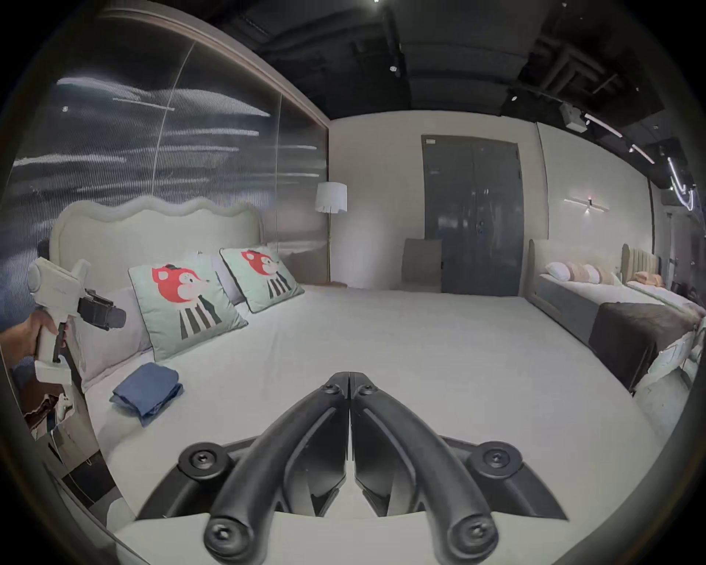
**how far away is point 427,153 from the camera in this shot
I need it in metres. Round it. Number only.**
2.4

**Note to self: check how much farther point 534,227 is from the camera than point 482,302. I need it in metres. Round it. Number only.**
1.1

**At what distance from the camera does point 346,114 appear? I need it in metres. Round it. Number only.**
2.6

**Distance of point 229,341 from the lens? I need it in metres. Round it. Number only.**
0.7

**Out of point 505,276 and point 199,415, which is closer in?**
point 199,415

